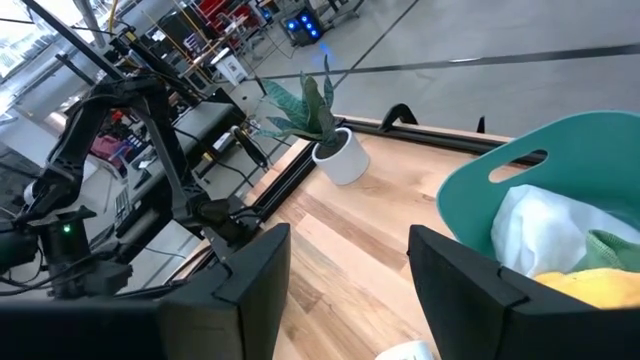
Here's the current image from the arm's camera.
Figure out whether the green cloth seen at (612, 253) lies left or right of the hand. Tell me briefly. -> Right, I think.
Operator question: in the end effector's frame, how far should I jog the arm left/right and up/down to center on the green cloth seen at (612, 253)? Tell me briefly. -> Move 21.7 centimetres right and 8.5 centimetres down.
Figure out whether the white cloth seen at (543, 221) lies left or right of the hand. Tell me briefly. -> Right, I think.
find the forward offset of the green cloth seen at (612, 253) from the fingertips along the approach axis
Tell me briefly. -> The green cloth seen at (612, 253): 12.1 centimetres.
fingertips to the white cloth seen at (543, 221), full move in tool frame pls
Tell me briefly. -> It's 20.1 centimetres right, 8.7 centimetres down and 17.9 centimetres forward.
